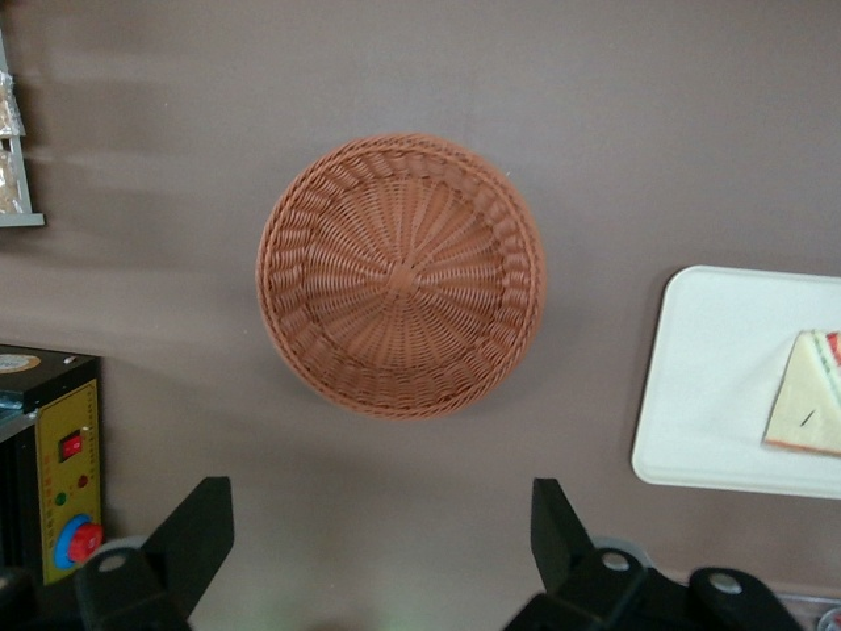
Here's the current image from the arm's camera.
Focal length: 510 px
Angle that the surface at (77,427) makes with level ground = 89 deg
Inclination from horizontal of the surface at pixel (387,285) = 1 deg
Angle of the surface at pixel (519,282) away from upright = 27 deg
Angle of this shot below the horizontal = 77 deg
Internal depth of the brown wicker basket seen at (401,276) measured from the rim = 0.047 metres
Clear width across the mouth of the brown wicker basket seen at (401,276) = 0.273 metres
